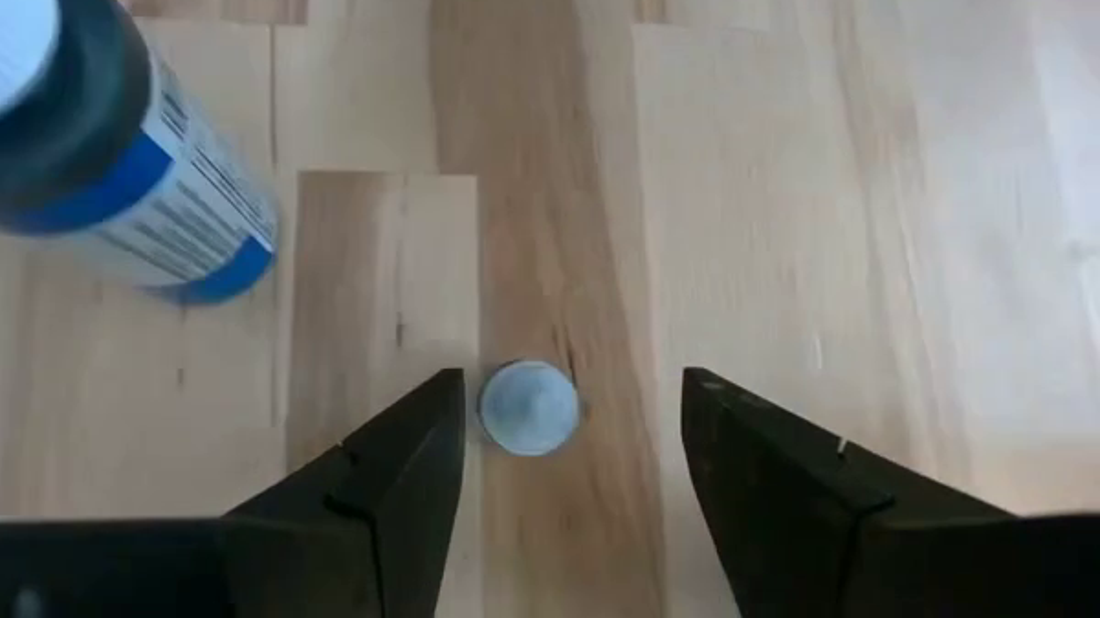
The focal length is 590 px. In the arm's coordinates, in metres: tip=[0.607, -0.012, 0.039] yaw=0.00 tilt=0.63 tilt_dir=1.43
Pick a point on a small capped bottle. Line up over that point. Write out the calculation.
Small capped bottle: at (528, 406)
Spot straight below the gripper: (555, 400)
Offset right in the picture ≈ -0.006 m
Offset up in the picture ≈ -0.002 m
Picture right, in the arm's axes = (cos(yaw), sin(yaw)) = (cos(0.00), sin(0.00)) = (1.000, 0.000)
Picture up, in the arm's axes = (-sin(yaw), cos(yaw)) = (0.000, 1.000)
Move = offset right × picture right + offset up × picture up = -0.006 × (1.000, 0.000) + (-0.002) × (0.000, 1.000) = (-0.006, -0.002) m
Goal = tip + move = (0.607, -0.012) + (-0.006, -0.002) = (0.601, -0.014) m
Length of the move = √((-0.006)² + (-0.002)²) = 0.006 m
Lined up already (within 0.02 m)? 0.006 < 0.02, so yes
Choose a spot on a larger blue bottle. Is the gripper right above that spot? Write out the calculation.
Larger blue bottle: at (101, 142)
Spot straight below the gripper: (555, 400)
Offset right in the picture ≈ -0.064 m
Offset up in the picture ≈ 0.024 m
Picture right, in the arm's axes = (cos(yaw), sin(yaw)) = (cos(0.00), sin(0.00)) = (1.000, 0.000)
Picture up, in the arm's axes = (-sin(yaw), cos(yaw)) = (0.000, 1.000)
Move = offset right × picture right + offset up × picture up = -0.064 × (1.000, 0.000) + 0.024 × (0.000, 1.000) = (-0.064, 0.024) m
Goal = tip + move = (0.607, -0.012) + (-0.064, 0.024) = (0.543, 0.012) m
Length of the move = √((-0.064)² + 0.024²) = 0.068 m
Lined up (within 0.02 m)? 0.068 ≥ 0.02, so no
